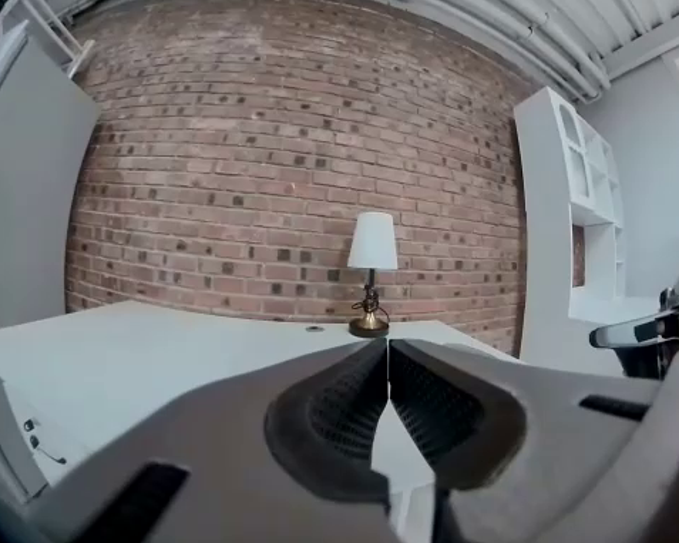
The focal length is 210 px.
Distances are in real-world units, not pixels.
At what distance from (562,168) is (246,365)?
4.290ft

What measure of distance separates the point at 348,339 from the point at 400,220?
475 mm

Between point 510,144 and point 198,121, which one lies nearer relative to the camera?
point 198,121

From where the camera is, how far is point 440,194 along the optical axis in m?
0.793

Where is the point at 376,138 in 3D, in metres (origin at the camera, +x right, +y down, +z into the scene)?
(0.133, -0.525, 0.743)

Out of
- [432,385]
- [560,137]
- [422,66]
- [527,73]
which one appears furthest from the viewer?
[527,73]

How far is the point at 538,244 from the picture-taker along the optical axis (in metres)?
0.732

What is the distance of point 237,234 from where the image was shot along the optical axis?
2.352ft

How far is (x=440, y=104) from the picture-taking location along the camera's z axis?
760 millimetres

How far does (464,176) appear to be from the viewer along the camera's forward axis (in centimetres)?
80.2

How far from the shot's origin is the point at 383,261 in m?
0.605

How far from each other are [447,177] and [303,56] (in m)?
0.850

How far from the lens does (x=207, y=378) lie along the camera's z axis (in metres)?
0.370

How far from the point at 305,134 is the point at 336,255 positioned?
0.471 metres

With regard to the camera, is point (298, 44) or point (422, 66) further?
point (422, 66)

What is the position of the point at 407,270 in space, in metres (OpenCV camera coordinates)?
(0.261, -0.002, 0.800)

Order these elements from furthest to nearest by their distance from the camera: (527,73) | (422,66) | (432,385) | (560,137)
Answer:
1. (527,73)
2. (422,66)
3. (560,137)
4. (432,385)

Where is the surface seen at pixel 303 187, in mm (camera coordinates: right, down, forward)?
(-133, -293, 730)

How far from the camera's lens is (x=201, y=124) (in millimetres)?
660

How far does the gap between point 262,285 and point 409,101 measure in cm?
97.7

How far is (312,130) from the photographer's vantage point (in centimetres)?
71.3

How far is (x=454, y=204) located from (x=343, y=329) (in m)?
0.683

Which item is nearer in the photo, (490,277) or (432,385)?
(432,385)
